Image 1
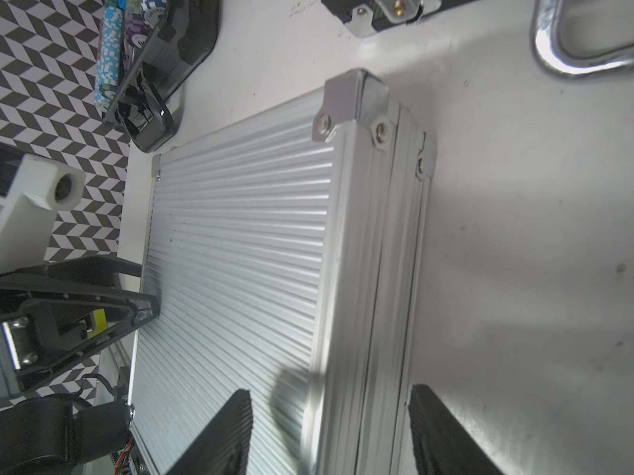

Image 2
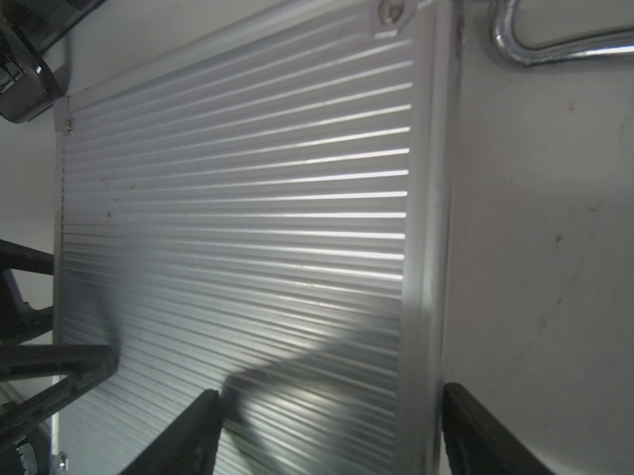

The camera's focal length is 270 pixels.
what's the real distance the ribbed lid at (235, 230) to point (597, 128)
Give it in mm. That's roughly 128 mm.
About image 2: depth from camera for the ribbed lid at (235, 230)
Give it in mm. 95 mm.
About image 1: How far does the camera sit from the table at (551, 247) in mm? It's about 103 mm away.
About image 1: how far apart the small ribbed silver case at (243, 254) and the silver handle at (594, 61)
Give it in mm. roughly 146 mm
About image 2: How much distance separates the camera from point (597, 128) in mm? It's roughly 97 mm from the lens.
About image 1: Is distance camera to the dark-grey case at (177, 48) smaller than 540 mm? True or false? true
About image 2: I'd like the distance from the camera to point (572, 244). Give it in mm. Around 99 mm.
